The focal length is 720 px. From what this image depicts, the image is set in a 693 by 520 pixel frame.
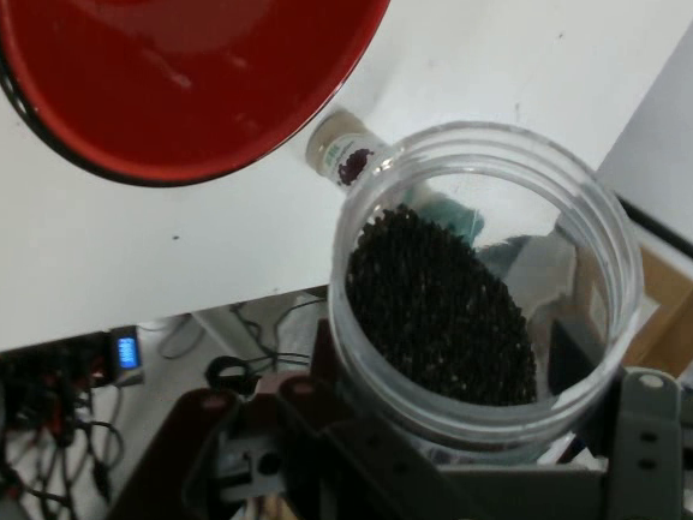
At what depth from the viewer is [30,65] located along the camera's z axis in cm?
19.9

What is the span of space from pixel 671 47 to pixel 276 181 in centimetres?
50.9

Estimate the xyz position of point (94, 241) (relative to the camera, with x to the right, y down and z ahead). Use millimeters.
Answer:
(-116, -8, 334)

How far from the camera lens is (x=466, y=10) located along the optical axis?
43.2 centimetres

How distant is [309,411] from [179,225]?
251 mm

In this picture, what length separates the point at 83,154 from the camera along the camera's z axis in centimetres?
22.1

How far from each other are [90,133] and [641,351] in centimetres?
119.5

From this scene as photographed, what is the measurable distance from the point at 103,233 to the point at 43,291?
37 millimetres

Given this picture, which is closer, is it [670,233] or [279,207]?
[279,207]

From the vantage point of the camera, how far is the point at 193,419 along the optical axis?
0.425ft

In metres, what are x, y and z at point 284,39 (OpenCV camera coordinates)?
(-0.025, -0.087, 0.287)

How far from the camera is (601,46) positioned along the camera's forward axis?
60.2 cm

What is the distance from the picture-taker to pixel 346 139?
0.391 metres

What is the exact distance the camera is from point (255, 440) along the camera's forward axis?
0.135 m

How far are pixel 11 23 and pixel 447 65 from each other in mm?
313

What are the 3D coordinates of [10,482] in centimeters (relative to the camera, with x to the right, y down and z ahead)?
(-26.6, 17.6, 57.5)

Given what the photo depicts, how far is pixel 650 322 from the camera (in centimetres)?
124.7

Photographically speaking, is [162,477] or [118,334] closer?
[162,477]

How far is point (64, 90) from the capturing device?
22.5 cm

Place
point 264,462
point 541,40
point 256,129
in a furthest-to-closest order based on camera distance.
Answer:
point 541,40 → point 256,129 → point 264,462

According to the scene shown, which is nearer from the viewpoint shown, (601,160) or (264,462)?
(264,462)

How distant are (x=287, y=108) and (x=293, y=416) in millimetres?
177

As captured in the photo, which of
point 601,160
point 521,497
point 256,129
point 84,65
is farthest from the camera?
point 601,160
